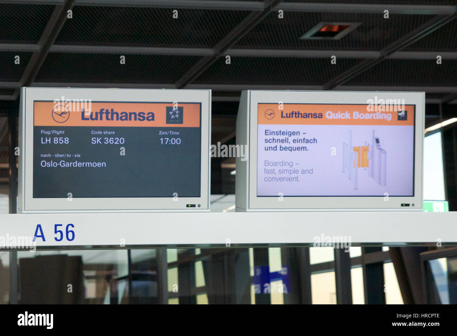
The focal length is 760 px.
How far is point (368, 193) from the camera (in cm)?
329.8
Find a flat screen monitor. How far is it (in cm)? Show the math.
Position in the image: (114, 150)
Opposite edges: (22, 150), (208, 147)
Apparent size = √((208 − 22)² + (150 − 147)²) = 186 px
Actual size ≈ 79.0 cm
Depth = focal length × actual size / apparent size = 760 × 79.0 / 186 = 322.8 cm
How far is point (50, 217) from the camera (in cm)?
317.7
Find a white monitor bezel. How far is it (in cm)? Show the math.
Position in the image: (110, 202)
Opposite edges: (22, 153), (208, 150)
Apparent size = √((208 − 22)² + (153 − 150)²) = 186 px
Actual size ≈ 79.0 cm
Depth = focal length × actual size / apparent size = 760 × 79.0 / 186 = 322.8 cm
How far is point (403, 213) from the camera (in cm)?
324.1
